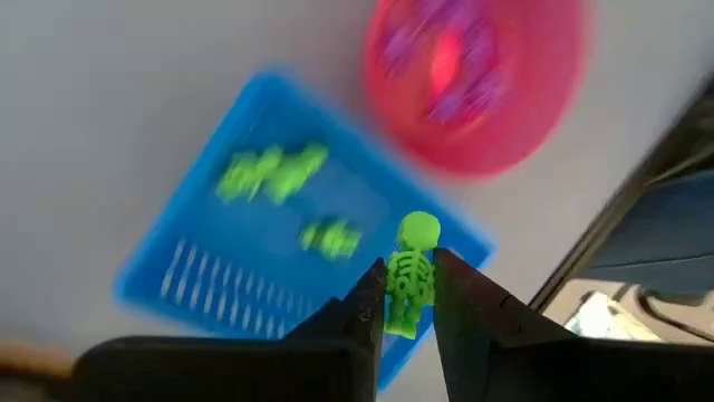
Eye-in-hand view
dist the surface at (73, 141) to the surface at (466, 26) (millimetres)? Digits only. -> 211
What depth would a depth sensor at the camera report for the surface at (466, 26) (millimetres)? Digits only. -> 202
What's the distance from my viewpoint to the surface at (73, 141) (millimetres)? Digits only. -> 171
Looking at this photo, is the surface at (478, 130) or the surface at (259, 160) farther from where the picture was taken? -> surface at (478, 130)
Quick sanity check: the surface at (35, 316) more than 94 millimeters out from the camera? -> yes
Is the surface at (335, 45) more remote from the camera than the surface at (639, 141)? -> no
